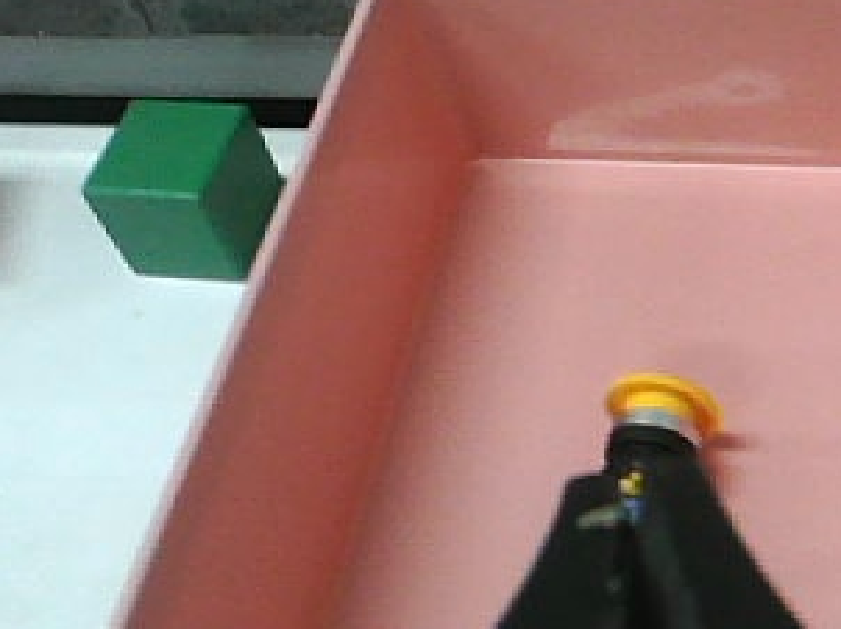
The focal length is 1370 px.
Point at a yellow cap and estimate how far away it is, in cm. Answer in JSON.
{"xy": [650, 391], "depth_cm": 43.9}
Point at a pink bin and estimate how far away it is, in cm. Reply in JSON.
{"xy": [786, 176], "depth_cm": 53.0}
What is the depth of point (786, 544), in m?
0.429
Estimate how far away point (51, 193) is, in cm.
57.4
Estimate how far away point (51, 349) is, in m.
0.521
